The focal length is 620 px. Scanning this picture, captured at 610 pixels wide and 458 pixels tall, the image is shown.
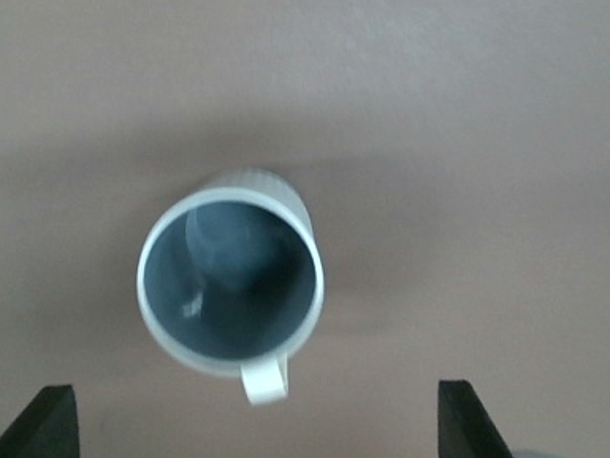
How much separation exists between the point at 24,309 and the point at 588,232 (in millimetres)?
339

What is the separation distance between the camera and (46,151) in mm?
352

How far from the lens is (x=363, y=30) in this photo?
0.336 meters

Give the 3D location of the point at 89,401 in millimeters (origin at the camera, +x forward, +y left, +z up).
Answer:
(385, 132, -105)

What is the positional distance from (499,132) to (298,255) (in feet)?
0.445

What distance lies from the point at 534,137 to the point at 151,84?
22.2 centimetres

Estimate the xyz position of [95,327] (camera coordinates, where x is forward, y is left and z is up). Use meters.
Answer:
(0.375, 0.126, -0.059)

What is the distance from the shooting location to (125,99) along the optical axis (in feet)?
1.133

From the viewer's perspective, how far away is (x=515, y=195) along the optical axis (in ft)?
1.168

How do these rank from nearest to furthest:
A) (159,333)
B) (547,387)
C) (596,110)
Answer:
(159,333) → (596,110) → (547,387)

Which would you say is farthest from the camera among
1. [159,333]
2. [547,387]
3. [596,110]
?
[547,387]

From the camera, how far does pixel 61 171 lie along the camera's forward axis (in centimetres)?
35.5

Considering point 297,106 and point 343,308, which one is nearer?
point 297,106

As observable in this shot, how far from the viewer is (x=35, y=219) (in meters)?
0.361

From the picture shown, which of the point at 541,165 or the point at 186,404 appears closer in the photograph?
the point at 541,165

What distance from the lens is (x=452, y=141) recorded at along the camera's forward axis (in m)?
0.350

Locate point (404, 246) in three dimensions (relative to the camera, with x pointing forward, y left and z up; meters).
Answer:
(0.363, -0.058, -0.010)

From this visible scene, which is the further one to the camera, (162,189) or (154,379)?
(154,379)

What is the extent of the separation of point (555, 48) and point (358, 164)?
0.421 feet

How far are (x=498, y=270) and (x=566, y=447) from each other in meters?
0.121

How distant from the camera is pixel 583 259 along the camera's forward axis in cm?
36.4

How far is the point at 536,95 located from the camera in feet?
1.126

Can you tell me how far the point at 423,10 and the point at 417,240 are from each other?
0.431 feet
